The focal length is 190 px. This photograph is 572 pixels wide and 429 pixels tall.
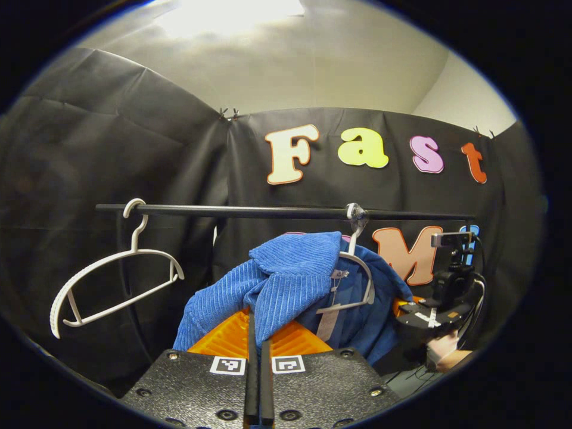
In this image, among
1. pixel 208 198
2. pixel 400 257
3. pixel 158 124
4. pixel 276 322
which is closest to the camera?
pixel 276 322

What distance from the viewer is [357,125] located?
2.501 feet

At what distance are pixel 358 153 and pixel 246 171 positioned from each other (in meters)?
0.53

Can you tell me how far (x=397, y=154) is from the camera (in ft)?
2.28

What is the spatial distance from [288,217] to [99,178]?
1.639ft

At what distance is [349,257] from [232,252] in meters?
0.68

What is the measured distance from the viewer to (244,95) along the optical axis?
1013 millimetres

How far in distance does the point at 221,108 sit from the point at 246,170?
0.55m

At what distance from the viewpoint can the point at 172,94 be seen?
0.54 m

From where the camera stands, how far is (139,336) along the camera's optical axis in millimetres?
190

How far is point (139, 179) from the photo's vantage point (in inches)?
17.69

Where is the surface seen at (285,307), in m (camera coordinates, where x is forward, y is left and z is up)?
(0.112, -0.001, -0.070)

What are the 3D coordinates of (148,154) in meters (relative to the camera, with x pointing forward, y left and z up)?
(0.476, 0.444, 0.231)

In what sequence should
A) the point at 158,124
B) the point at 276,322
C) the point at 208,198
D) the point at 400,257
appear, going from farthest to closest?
1. the point at 208,198
2. the point at 400,257
3. the point at 158,124
4. the point at 276,322

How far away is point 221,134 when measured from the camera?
90.8cm

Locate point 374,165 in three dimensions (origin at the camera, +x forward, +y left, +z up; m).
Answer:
(0.710, -0.373, 0.226)

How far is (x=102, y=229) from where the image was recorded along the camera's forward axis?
32.1 cm

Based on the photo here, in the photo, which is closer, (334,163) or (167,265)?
(167,265)

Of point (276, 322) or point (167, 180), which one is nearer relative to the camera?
point (276, 322)

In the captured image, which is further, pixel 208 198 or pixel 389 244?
pixel 208 198

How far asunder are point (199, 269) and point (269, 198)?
0.46m

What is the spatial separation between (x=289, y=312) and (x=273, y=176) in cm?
76.7

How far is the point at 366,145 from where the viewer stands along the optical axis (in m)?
0.73
